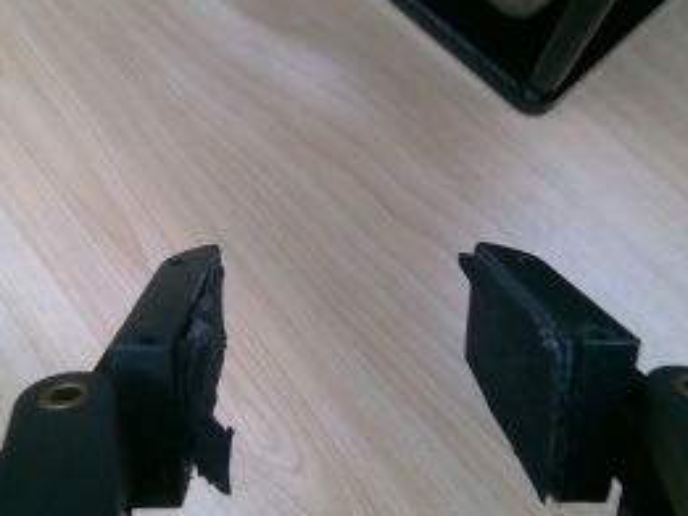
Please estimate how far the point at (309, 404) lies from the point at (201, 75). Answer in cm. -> ~17.7 cm
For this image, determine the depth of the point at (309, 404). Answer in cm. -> ~25.6 cm
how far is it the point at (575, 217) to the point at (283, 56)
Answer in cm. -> ~16.6 cm
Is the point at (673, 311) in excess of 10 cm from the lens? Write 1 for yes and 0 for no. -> 1
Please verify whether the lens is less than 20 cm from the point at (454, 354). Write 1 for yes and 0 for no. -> 0
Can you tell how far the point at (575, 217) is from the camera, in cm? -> ~27.4 cm
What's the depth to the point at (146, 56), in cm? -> ~30.0 cm
